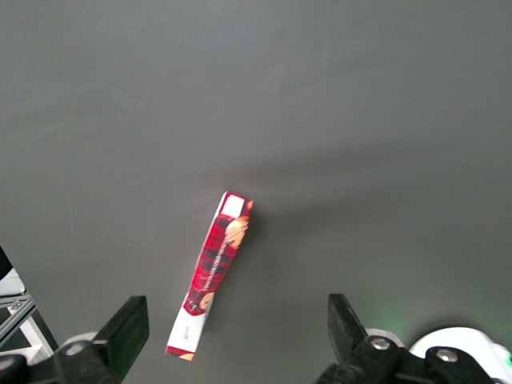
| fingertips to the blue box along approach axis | No blue box visible. |
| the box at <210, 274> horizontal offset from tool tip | 5.8 cm left. |
